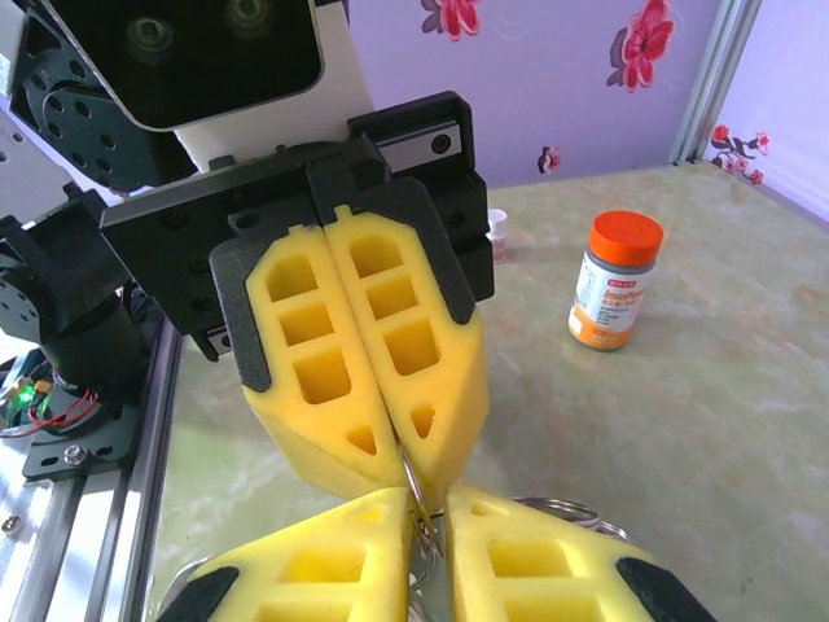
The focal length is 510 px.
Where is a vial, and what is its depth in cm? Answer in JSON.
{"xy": [626, 239], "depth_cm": 36.7}
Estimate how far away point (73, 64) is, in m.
0.189
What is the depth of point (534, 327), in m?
0.456
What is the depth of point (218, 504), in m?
0.327
